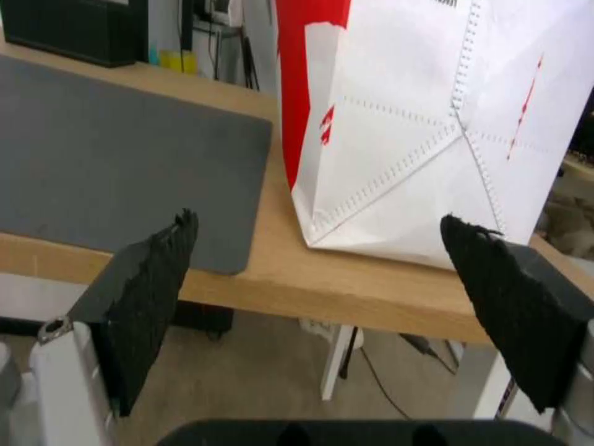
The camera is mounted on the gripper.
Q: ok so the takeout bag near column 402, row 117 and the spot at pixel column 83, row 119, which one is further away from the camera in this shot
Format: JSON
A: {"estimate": "spot at pixel column 83, row 119"}
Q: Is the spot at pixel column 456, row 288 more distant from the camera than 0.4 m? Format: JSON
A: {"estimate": false}
